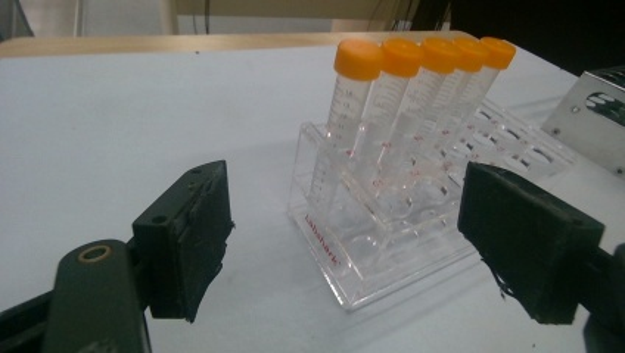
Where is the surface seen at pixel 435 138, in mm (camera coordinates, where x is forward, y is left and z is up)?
(195, -75, 23)

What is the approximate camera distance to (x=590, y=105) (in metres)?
0.335

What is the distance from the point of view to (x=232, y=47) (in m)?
0.450

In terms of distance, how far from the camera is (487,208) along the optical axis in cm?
8.7

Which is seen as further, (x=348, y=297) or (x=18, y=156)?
(x=18, y=156)

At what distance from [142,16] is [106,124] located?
2394mm

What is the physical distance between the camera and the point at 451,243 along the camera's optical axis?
22.5cm

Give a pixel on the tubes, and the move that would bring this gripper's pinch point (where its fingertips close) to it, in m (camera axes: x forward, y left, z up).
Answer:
(401,88), offset (0.046, -0.034, 0.045)

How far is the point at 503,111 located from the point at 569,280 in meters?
0.193

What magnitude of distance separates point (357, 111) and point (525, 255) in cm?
9.9

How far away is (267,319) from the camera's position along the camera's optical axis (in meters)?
0.168

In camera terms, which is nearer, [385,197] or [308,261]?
[385,197]

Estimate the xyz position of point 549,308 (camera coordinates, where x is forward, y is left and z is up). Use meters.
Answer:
(0.069, -0.052, -0.029)

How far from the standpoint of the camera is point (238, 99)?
31.9 cm

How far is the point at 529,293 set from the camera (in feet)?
0.238

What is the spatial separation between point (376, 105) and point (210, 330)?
143 mm

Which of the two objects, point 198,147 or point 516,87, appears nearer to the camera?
point 198,147

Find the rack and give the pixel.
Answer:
[383, 250]

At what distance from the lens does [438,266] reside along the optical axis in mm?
210
